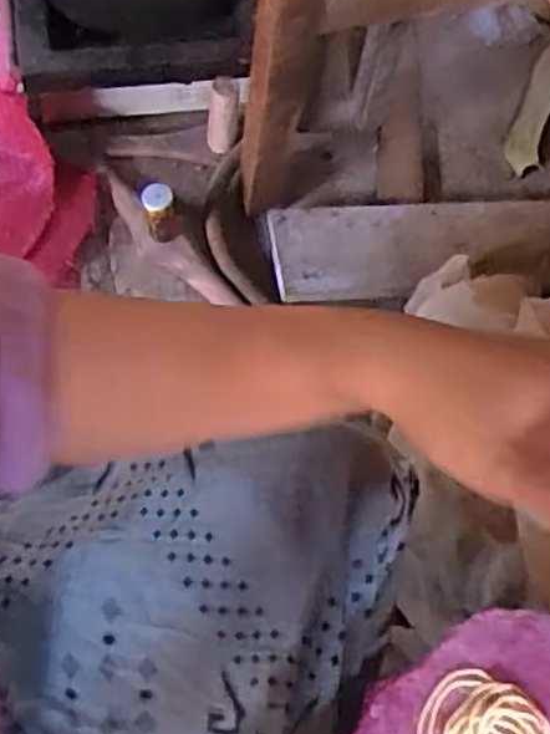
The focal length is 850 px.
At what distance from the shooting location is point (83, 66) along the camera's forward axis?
0.961 metres

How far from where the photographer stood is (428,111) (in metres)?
1.198

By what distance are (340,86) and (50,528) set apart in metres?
0.791

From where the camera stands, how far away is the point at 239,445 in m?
0.525

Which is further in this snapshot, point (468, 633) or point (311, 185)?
point (311, 185)

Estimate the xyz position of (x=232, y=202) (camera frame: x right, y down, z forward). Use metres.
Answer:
(-0.055, -0.210, 1.061)

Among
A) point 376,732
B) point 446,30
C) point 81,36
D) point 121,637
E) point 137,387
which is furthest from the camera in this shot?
point 446,30

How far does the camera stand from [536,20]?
1.305m

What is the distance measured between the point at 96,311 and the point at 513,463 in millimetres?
221

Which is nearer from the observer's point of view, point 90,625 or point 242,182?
point 90,625

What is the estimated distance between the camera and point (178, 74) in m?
0.972

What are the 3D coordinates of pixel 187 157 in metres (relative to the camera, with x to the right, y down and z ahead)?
(-0.114, -0.272, 1.074)

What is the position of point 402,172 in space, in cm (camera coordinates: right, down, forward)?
(17.4, -26.6, 113.7)

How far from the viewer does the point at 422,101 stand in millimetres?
1216

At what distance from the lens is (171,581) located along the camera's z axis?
0.498 meters

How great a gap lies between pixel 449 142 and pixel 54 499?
0.826 metres

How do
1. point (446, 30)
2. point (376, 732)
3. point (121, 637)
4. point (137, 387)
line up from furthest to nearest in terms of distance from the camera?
point (446, 30)
point (121, 637)
point (376, 732)
point (137, 387)

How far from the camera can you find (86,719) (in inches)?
19.66

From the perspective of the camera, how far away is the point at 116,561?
0.502m

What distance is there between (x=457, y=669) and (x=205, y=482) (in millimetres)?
171

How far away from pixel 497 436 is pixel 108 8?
887 millimetres

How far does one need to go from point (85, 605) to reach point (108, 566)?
2.4 centimetres

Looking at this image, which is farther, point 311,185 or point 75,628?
point 311,185
